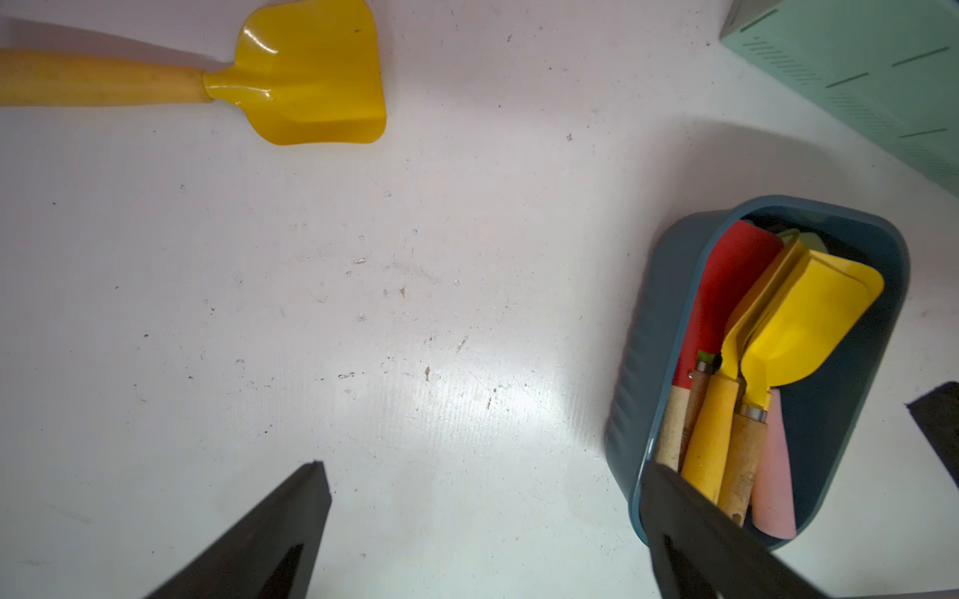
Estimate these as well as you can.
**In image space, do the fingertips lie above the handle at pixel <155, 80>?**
No

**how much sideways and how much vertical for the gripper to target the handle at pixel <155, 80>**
Left 17.8 cm and up 10.4 cm

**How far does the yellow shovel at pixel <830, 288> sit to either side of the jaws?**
Right 23.3 cm

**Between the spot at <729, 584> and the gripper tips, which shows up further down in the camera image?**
The spot at <729, 584>

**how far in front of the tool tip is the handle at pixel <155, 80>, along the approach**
About 15.1 cm

